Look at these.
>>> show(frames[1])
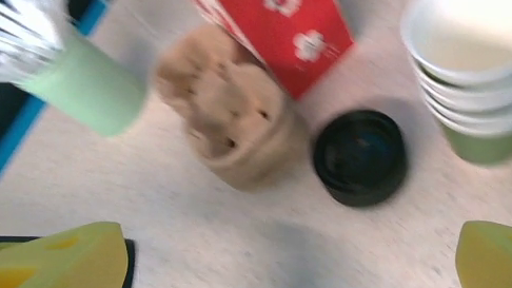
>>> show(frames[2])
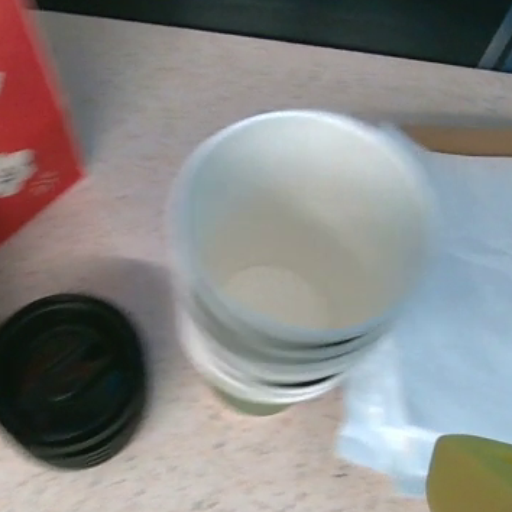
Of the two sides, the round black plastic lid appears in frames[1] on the right.
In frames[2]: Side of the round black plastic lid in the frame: left.
